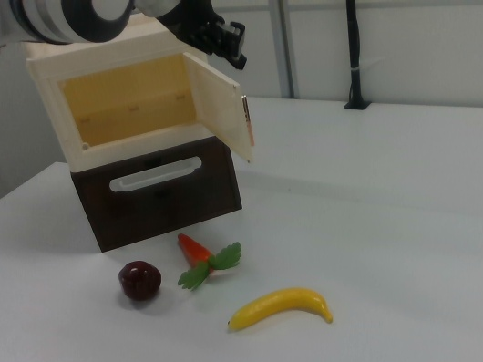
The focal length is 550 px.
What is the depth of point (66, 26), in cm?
62.5
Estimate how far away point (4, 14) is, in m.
0.66
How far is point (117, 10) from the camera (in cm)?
63.4
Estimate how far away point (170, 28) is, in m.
0.77
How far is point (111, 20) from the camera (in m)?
0.63
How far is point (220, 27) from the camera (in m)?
0.79
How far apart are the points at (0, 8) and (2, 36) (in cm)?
3.1
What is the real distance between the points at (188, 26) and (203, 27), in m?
0.04
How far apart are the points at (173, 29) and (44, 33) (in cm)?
17.7
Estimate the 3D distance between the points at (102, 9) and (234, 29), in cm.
22.0
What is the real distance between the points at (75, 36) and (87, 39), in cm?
1.5
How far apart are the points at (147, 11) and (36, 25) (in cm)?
14.1
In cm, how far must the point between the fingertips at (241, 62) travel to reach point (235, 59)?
2.3
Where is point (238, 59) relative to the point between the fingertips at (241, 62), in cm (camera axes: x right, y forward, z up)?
-0.2, -2.5, -0.3
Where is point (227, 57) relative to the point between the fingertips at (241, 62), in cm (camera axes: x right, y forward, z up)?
-1.9, -2.6, 0.0
